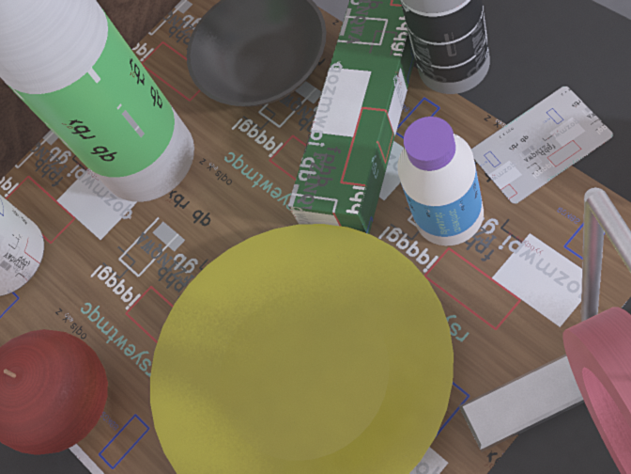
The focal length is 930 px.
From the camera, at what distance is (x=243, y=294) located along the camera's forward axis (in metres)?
0.648

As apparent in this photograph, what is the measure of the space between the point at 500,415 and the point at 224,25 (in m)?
0.375

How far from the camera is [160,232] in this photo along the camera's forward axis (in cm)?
69.7

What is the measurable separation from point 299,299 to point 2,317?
22.8cm

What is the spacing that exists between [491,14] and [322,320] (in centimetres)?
27.0

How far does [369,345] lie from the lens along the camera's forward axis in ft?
2.020

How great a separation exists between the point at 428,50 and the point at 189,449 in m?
0.311

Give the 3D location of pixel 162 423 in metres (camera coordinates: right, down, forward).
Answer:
(-0.099, 0.122, 0.614)

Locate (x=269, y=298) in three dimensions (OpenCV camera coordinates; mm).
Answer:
(-32, 43, 647)

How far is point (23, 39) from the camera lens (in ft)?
1.771

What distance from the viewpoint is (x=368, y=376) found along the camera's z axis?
607mm

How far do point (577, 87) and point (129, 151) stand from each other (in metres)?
0.320

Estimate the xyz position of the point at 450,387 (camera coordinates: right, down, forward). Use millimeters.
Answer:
(84, 93, 576)

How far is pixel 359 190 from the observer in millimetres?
628

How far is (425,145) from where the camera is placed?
552 millimetres

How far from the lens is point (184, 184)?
2.325 feet

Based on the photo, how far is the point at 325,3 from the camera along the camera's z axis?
180.9 centimetres

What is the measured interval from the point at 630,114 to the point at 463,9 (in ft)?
0.472
